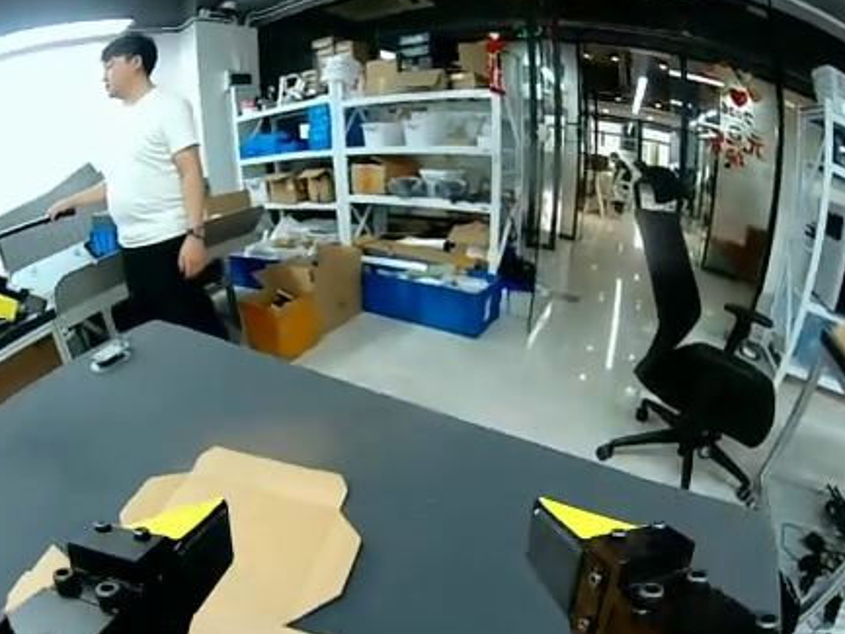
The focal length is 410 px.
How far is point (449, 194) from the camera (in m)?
2.402
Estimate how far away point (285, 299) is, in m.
2.228
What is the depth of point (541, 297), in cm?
276.2
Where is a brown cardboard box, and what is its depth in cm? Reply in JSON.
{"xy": [278, 317], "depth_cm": 203.8}
